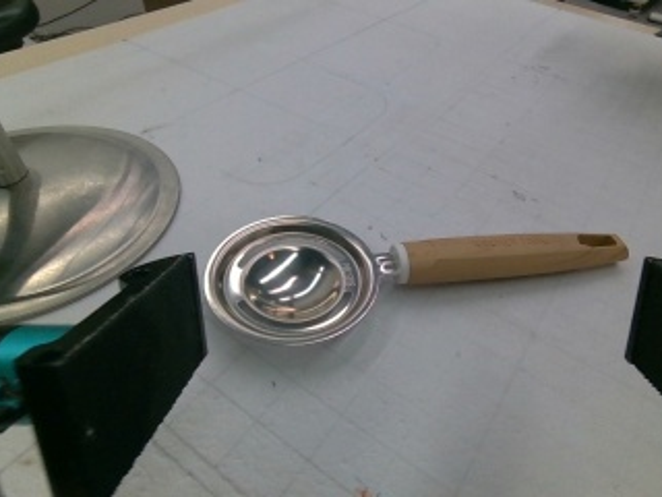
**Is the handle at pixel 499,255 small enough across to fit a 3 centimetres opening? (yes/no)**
yes

